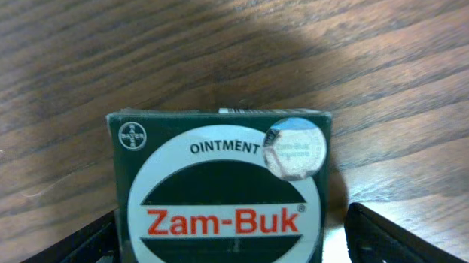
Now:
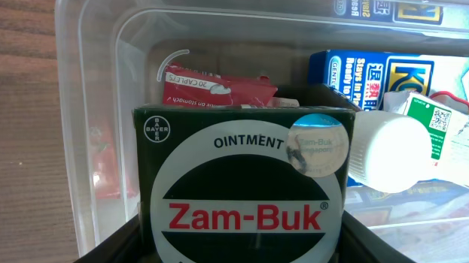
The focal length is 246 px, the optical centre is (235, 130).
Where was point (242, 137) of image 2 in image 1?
moved
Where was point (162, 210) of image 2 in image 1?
moved
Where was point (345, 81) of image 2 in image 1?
out of view
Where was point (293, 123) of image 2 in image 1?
moved
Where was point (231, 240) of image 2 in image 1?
moved
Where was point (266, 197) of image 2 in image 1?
moved
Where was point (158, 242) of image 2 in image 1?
moved
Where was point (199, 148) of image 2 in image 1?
moved
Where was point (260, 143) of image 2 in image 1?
moved
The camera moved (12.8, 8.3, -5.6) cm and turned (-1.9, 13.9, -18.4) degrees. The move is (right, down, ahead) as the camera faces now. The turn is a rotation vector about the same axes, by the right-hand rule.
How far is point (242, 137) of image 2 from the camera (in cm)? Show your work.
Same point in image 1: it moved, so can't triangulate
Depth by eye ≈ 6.8 cm
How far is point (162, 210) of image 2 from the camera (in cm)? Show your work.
Same point in image 1: it moved, so can't triangulate
Depth by eye ≈ 7.1 cm
